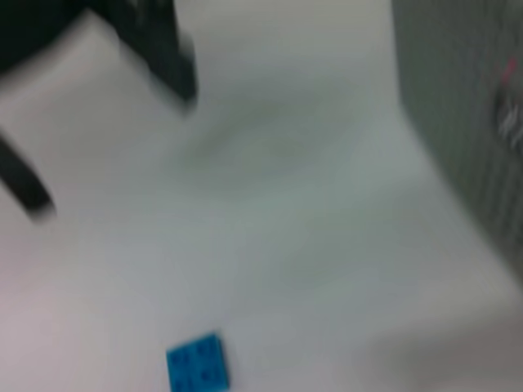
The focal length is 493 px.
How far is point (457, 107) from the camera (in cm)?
24.4
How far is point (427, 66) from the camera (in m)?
0.263
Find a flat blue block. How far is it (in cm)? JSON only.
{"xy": [199, 362], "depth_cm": 28.6}
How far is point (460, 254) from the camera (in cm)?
28.7
